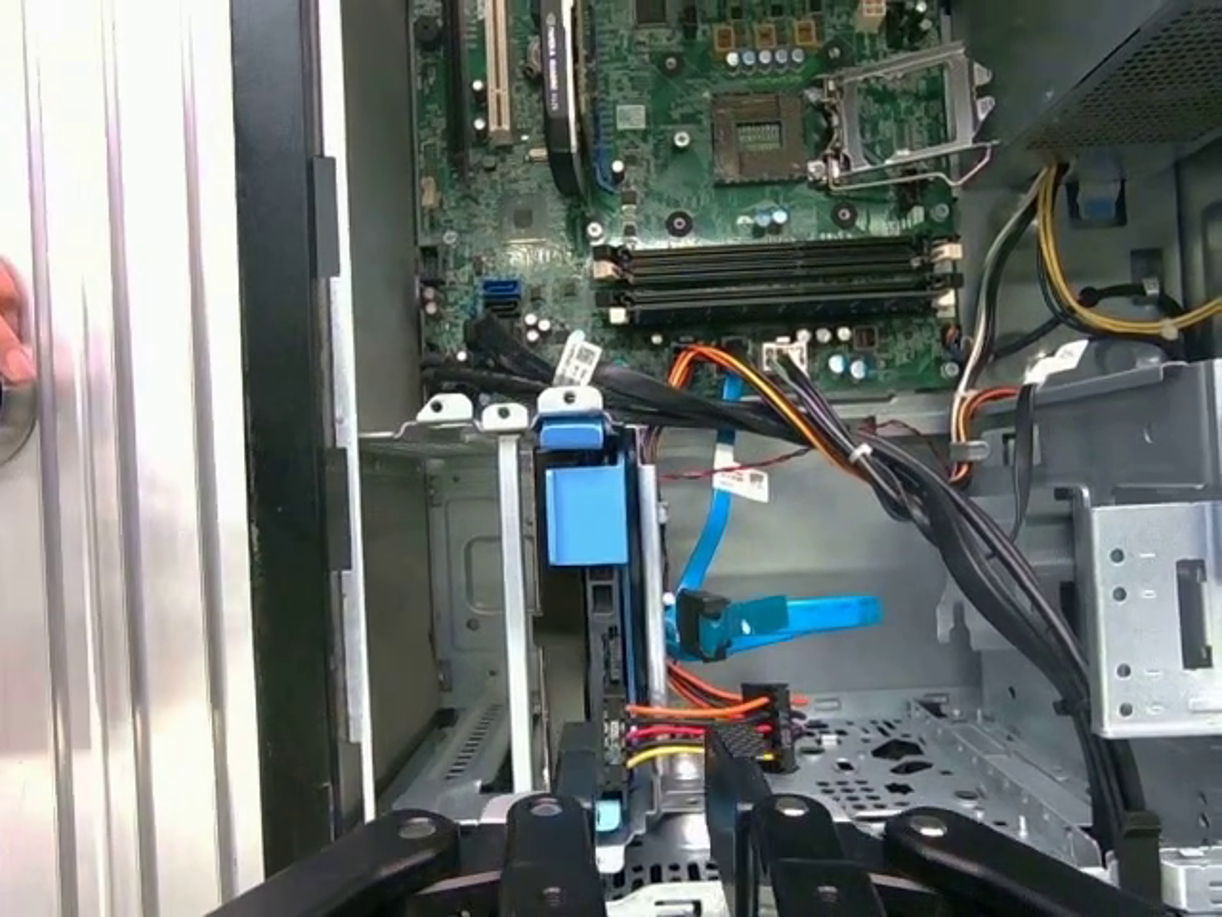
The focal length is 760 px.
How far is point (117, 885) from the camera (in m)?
0.37
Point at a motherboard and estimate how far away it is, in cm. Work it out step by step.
Location: (631, 161)
Edge pixels: (419, 197), (953, 197)
Size in the image = 953 - 419 = 534 px
True size ≈ 24.5 cm
Distance from the camera = focal length × true size / size in the image = 760 × 24.5 / 534 = 34.9 cm
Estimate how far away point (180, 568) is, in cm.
37.3
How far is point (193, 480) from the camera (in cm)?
37.3
